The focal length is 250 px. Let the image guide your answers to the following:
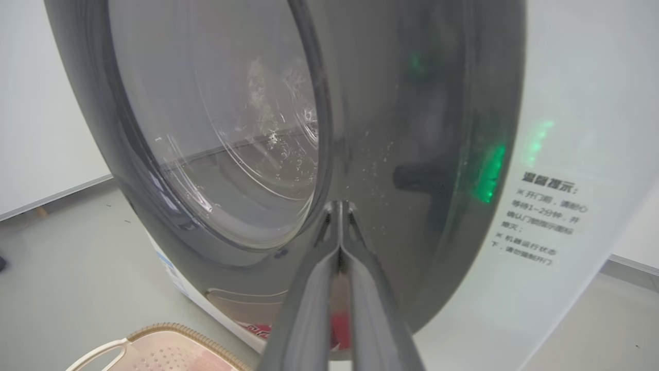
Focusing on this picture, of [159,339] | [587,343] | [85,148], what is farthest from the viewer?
[85,148]

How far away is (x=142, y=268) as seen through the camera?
72.0 centimetres

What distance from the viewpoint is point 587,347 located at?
50.6 cm

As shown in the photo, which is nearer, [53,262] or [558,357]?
[558,357]

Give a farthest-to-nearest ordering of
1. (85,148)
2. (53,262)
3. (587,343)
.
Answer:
(85,148) → (53,262) → (587,343)

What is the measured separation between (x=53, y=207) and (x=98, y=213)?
263 mm

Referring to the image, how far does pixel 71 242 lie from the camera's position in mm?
818

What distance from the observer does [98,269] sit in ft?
2.35

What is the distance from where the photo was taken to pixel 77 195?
1.11 m

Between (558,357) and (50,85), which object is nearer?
(558,357)

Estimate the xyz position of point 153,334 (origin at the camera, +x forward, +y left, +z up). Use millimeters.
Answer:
(393, 278, -206)

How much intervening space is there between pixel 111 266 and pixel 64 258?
181 millimetres

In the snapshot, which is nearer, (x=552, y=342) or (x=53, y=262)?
(x=552, y=342)

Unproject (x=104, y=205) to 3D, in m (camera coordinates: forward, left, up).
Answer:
(1.029, 0.933, 0.001)

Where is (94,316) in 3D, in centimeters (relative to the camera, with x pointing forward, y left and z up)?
(58.2, 56.1, -26.6)

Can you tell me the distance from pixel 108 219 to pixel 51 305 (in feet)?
1.35

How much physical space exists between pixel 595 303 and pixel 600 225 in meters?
0.77

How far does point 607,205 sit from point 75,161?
56.45 inches

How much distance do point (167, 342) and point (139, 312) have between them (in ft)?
0.91

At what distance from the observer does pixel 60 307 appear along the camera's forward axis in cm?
59.9

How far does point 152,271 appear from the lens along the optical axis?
0.71 metres

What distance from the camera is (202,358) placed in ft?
1.30

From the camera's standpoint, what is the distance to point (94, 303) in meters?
0.61
